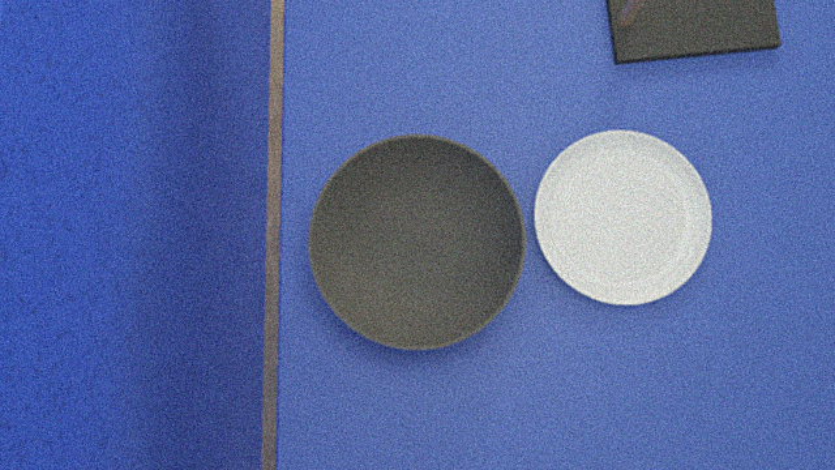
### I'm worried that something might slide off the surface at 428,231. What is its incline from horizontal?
0°.

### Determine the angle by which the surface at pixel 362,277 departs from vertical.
53°.

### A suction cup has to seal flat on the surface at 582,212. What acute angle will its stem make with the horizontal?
90°.

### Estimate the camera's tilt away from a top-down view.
9°.

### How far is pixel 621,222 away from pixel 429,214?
174 mm.

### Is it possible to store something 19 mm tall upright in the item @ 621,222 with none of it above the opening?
No.

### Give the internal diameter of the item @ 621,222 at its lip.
155 mm.

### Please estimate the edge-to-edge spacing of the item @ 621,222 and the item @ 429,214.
35 mm.

